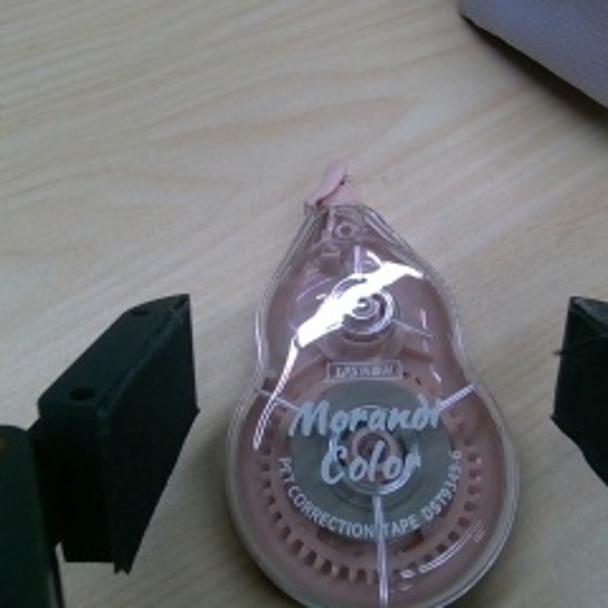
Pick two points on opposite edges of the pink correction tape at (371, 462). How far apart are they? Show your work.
True span ≈ 4.3 cm
Edges: (252, 385), (480, 385)
Span in pixels = 480 − 252 = 228 px
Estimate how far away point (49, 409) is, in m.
0.066
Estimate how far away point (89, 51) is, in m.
0.168
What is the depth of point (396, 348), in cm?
10.5
